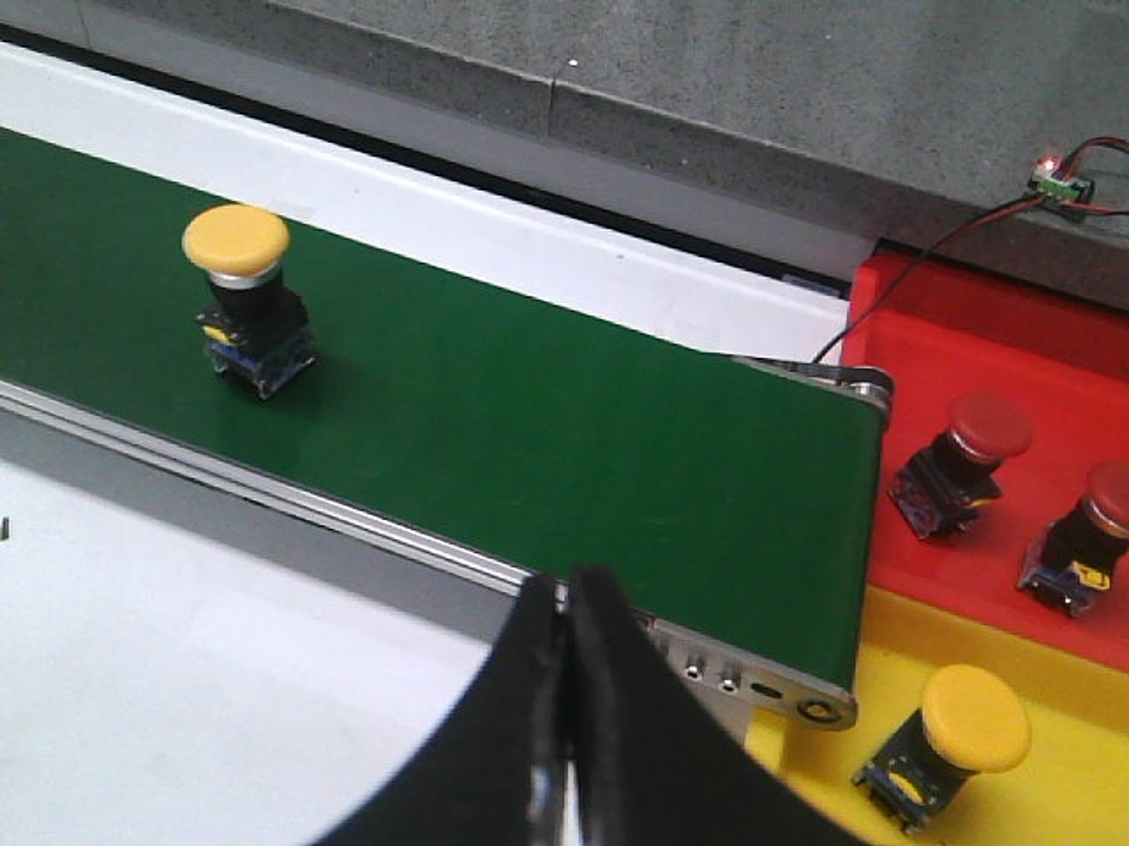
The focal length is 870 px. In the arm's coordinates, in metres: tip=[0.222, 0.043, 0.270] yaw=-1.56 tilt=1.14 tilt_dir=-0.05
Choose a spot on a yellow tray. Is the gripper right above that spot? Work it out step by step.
Yellow tray: at (1057, 660)
Where the gripper would land: below the image
Gap right in the image ≈ 0.236 m
Gap up in the image ≈ 0.127 m
Image right, in the arm's axes = (cos(yaw), sin(yaw)) = (cos(-1.56), sin(-1.56)) = (0.011, -1.000)
Image up, in the arm's axes = (-sin(yaw), cos(yaw)) = (1.000, 0.011)
Move = gap right · image right + gap up · image up = 0.236 · (0.011, -1.000) + 0.127 · (1.000, 0.011) = (0.130, -0.235) m
Goal = tip + move = (0.222, 0.043) + (0.130, -0.235) = (0.352, -0.192) m
Length of the move = √(0.130² + (-0.235)²) = 0.269 m
Lined up (within 0.02 m)? 0.269 ≥ 0.02, so no
